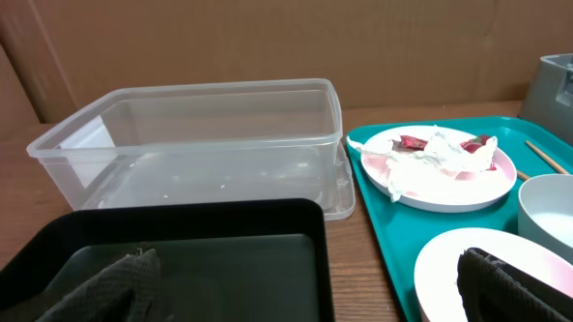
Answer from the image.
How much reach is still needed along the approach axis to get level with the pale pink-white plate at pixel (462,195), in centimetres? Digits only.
23.3

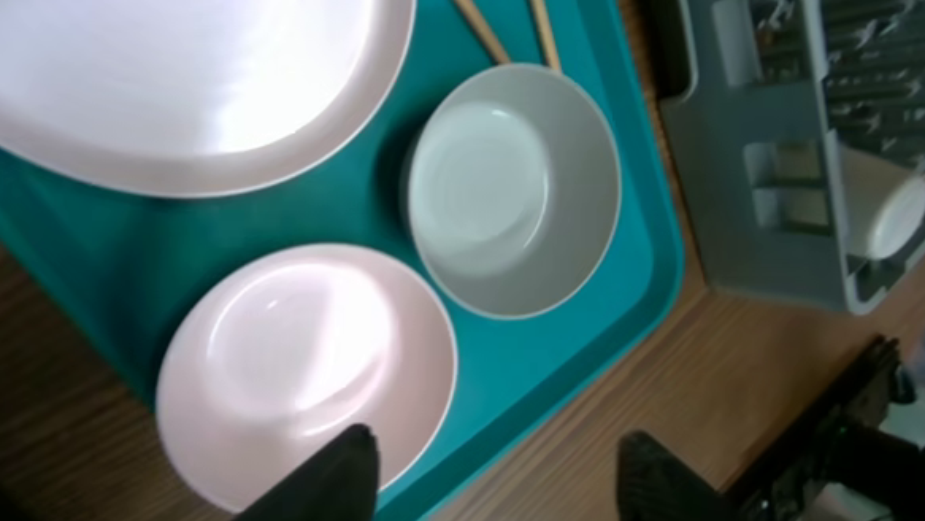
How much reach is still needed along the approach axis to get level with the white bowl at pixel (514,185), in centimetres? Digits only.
21.0

